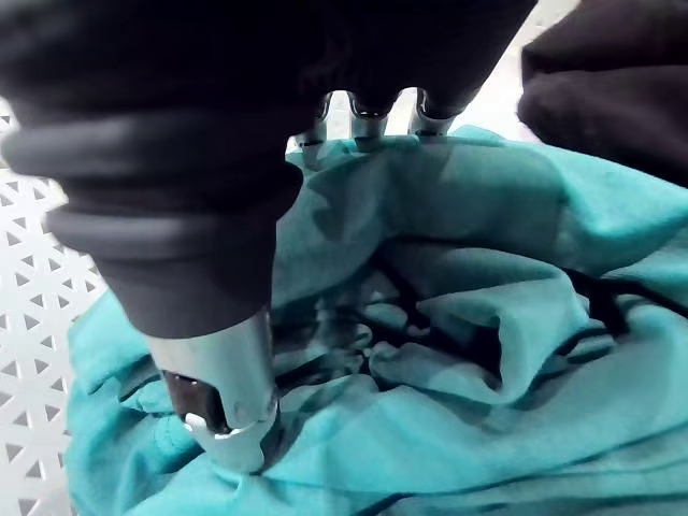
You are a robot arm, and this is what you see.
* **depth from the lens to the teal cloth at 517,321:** 0.082 meters.
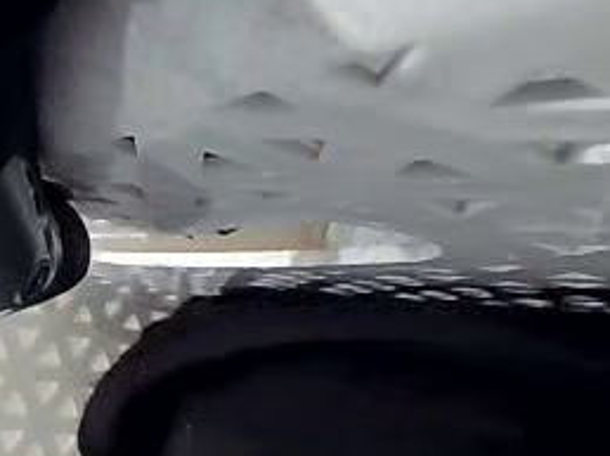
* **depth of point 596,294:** 0.150 meters.
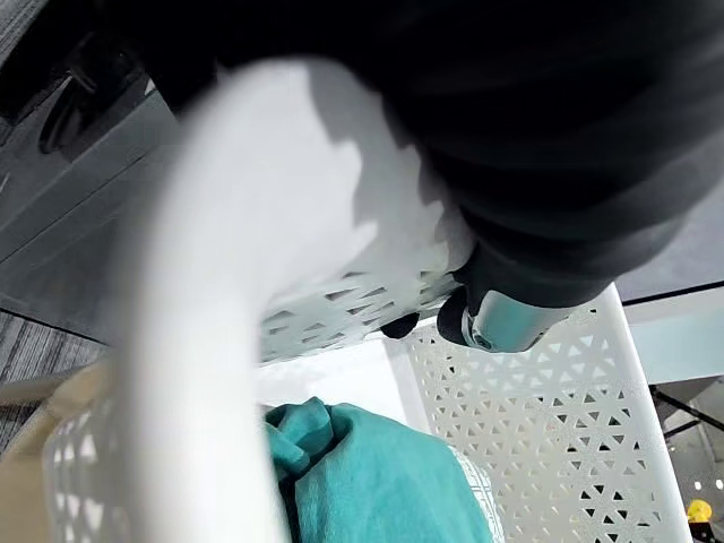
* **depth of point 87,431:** 0.091 meters.
